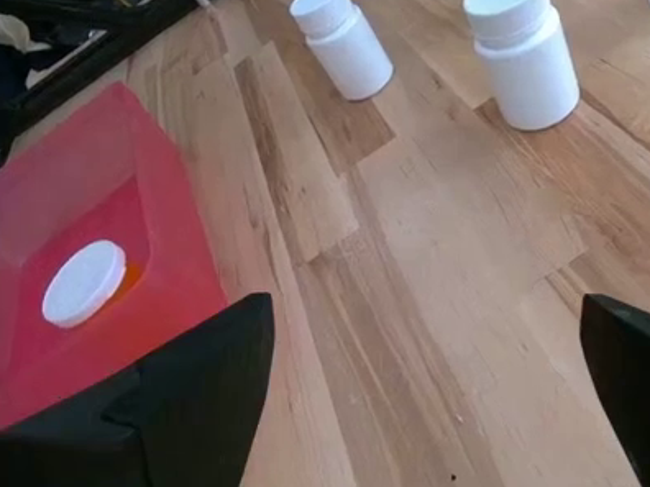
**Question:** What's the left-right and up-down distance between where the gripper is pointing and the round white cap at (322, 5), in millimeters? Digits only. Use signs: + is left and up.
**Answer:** 47, 65

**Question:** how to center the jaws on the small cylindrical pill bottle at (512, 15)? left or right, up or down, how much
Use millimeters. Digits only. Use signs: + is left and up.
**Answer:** -44, 59

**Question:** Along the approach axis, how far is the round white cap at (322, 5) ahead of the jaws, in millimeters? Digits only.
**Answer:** 242

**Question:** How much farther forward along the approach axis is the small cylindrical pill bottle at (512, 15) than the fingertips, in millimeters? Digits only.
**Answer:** 146

